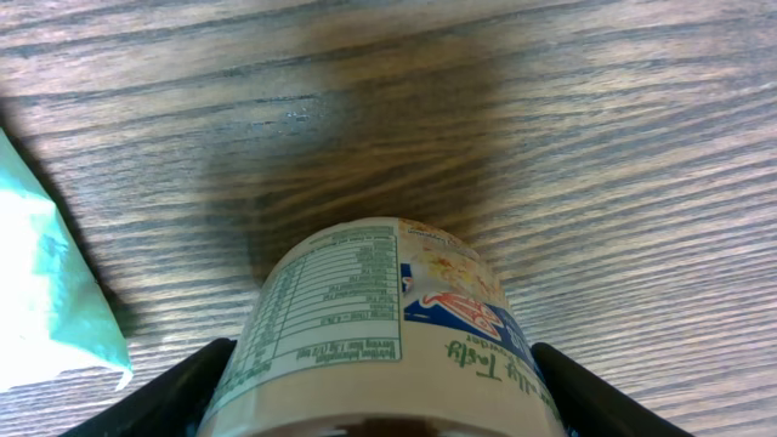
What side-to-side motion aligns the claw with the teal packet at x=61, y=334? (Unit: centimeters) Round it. 8 cm to the left.
